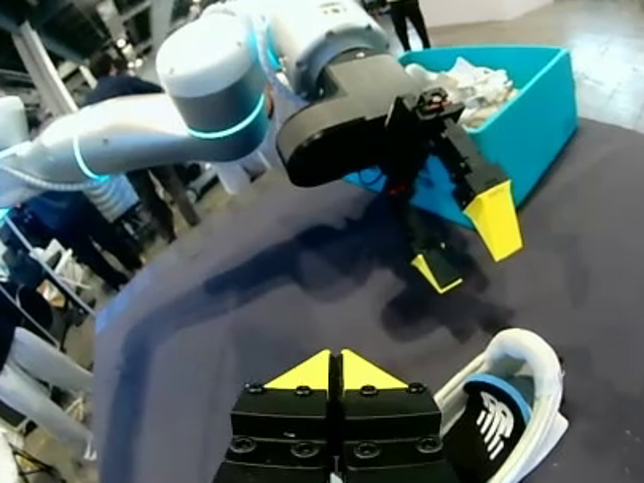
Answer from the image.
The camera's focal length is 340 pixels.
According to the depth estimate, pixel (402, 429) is 0.072 m from the camera.
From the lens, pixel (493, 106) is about 0.447 m away.
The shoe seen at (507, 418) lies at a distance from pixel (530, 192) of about 0.314 m.
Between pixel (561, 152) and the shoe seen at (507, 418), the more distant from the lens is pixel (561, 152).
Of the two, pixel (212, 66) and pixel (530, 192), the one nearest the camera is pixel (212, 66).
